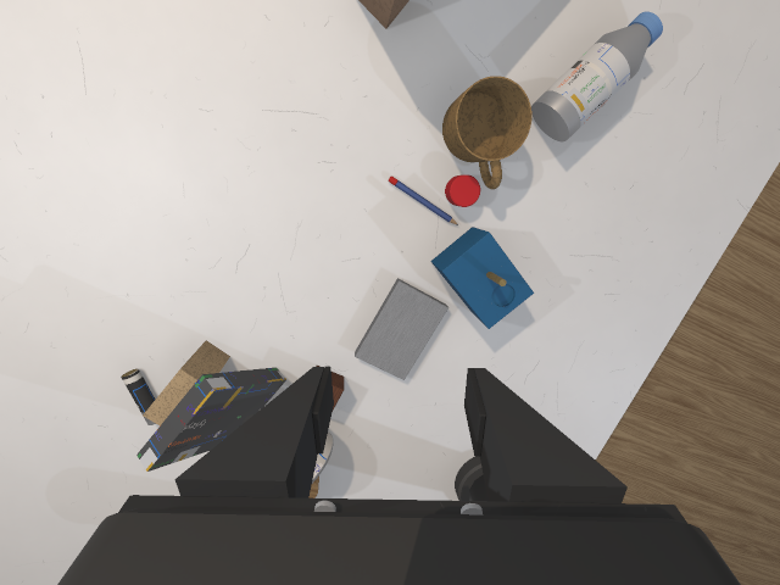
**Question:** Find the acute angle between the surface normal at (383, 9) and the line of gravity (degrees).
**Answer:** 90°

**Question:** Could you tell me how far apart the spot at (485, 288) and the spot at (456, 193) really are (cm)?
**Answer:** 10.5 centimetres

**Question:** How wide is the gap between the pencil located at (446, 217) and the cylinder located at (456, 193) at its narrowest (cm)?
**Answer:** 1.2 centimetres

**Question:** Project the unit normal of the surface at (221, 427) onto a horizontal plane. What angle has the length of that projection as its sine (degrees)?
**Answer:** 57°

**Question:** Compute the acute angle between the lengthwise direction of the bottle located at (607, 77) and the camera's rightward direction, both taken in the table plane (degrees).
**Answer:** 44°

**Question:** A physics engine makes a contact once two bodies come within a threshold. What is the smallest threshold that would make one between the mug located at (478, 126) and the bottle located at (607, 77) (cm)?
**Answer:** 2.2 centimetres

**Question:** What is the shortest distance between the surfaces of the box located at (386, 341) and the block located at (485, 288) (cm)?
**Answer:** 1.8 centimetres

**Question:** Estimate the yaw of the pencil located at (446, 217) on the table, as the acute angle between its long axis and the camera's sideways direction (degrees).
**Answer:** 33°

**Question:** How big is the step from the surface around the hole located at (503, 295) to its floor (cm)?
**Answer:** 0.3 centimetres

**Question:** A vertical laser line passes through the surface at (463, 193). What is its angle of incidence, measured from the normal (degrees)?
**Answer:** 0°

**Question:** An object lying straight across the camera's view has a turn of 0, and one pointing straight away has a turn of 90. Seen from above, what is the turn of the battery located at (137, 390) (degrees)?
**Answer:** 72°

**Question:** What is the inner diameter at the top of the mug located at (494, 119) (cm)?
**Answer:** 7.0 centimetres

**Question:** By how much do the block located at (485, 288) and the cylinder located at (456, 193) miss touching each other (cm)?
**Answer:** 2.7 centimetres

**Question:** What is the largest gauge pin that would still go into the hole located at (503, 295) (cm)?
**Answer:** 2.5 centimetres

